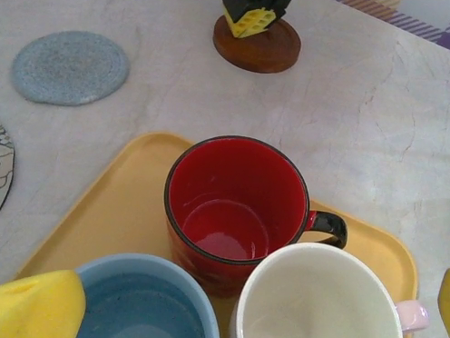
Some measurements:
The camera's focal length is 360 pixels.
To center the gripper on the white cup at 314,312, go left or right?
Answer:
For the white cup at 314,312, it's right.
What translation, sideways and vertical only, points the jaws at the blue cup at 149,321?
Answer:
Move 7.3 cm to the left and 13.1 cm down to align with the blue cup at 149,321.
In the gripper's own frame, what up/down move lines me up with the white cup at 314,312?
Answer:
The up/down move of the end effector in its own frame that lines it up with the white cup at 314,312 is 12.6 cm down.
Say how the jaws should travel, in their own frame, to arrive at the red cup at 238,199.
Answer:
In the end effector's own frame, reaching the red cup at 238,199 takes a move of 1.7 cm to the left, 8.8 cm down and 17.8 cm forward.
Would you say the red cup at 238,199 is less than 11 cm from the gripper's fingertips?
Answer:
No
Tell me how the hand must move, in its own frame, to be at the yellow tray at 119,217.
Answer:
In the end effector's own frame, reaching the yellow tray at 119,217 takes a move of 11.0 cm to the left, 9.5 cm down and 16.2 cm forward.
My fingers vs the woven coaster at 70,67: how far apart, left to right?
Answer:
Just about 19.0 cm to the left.
